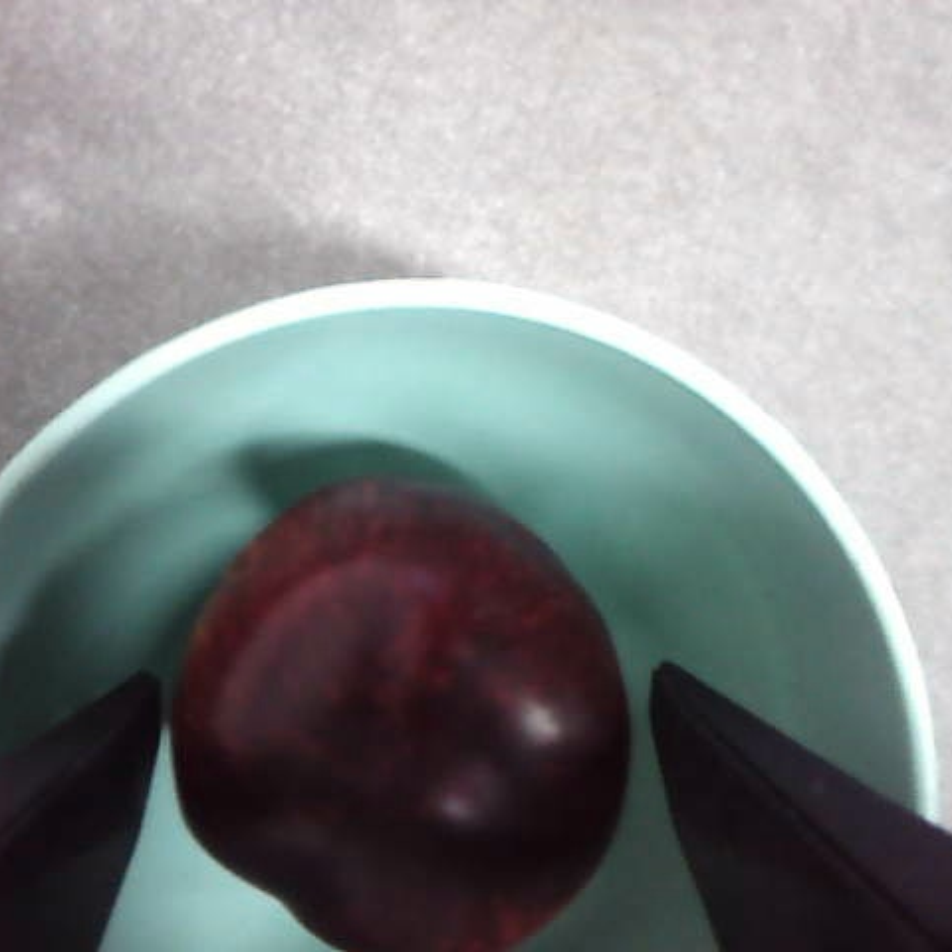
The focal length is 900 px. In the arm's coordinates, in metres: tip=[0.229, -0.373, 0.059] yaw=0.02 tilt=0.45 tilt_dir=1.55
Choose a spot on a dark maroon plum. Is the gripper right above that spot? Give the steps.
Dark maroon plum: pixel (395, 722)
Going straight down, the gripper lands at: (417, 693)
Offset right in the picture ≈ -0.003 m
Offset up in the picture ≈ 0.000 m
Picture right, in the arm's axes = (cos(yaw), sin(yaw)) = (cos(0.02), sin(0.02)) = (1.000, 0.020)
Picture up, in the arm's axes = (-sin(yaw), cos(yaw)) = (-0.020, 1.000)
Move = offset right × picture right + offset up × picture up = -0.003 × (1.000, 0.020) + 0.000 × (-0.020, 1.000) = (-0.003, 0.000) m
Target = tip + move = (0.229, -0.373) + (-0.003, 0.000) = (0.226, -0.373) m
Distance to move = √((-0.003)² + 0.000²) = 0.003 m
Lined up (within 0.02 m)? 0.003 < 0.02, so yes
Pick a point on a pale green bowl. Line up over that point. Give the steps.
Pale green bowl: pixel (415, 300)
Going straight down, the gripper lands at: (417, 693)
Offset right in the picture ≈ 0.000 m
Offset up in the picture ≈ 0.048 m
Picture right, in the arm's axes = (cos(yaw), sin(yaw)) = (cos(0.02), sin(0.02)) = (1.000, 0.020)
Picture up, in the arm's axes = (-sin(yaw), cos(yaw)) = (-0.020, 1.000)
Move = offset right × picture right + offset up × picture up = 0.000 × (1.000, 0.020) + 0.048 × (-0.020, 1.000) = (-0.001, 0.048) m
Target = tip + move = (0.229, -0.373) + (-0.001, 0.048) = (0.228, -0.325) m
Distance to move = √((-0.001)² + 0.048²) = 0.048 m
Lined up already (within 0.02 m)? 0.048 ≥ 0.02, so no
